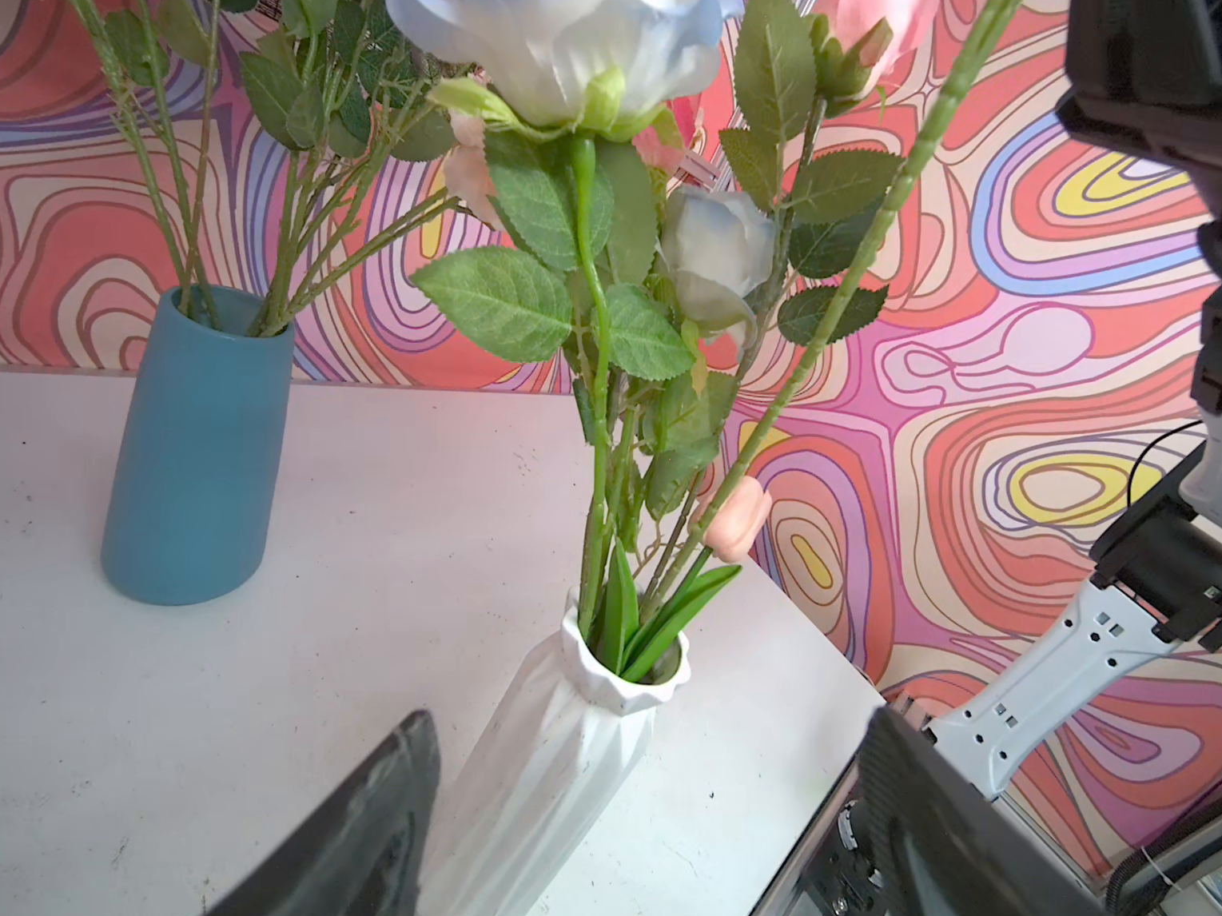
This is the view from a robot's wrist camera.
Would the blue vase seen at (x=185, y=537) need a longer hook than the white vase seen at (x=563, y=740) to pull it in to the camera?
yes

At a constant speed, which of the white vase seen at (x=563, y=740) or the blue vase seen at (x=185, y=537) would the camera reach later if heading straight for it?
the blue vase

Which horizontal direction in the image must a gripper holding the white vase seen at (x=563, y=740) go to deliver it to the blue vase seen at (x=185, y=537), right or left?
left

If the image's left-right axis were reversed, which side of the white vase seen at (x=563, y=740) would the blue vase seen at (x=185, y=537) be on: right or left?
right

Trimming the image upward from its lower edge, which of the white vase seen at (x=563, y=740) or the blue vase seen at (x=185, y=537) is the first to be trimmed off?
the white vase

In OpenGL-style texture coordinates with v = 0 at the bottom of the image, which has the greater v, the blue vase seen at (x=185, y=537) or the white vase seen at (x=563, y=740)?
the blue vase

